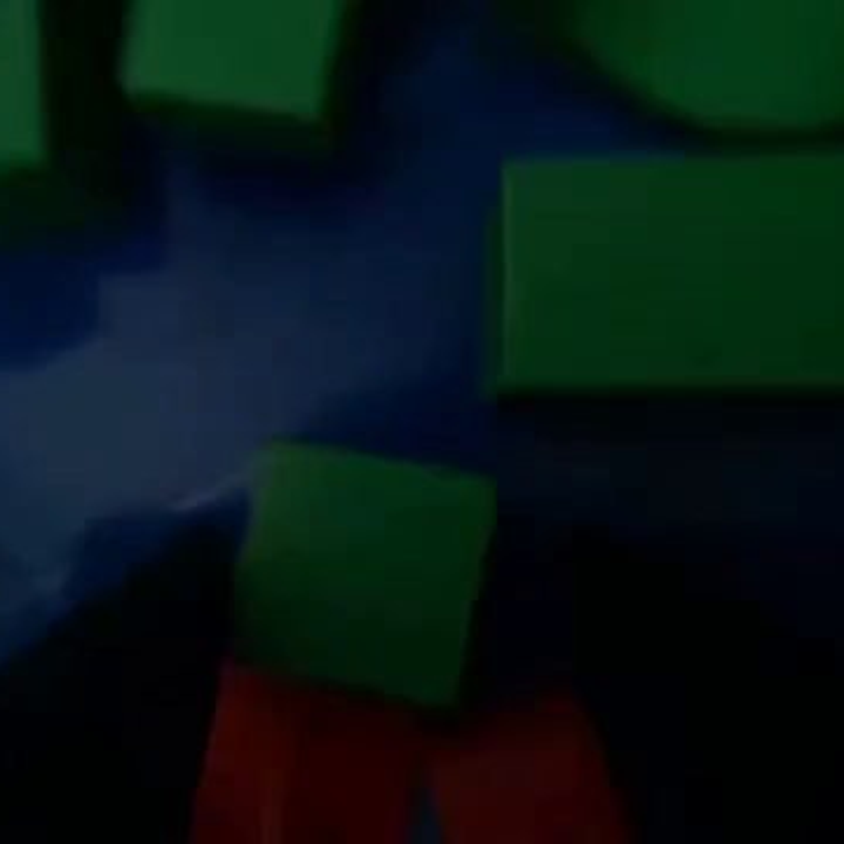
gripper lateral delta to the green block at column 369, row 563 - Left 0.3 centimetres
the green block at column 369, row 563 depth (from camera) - 10.5 centimetres
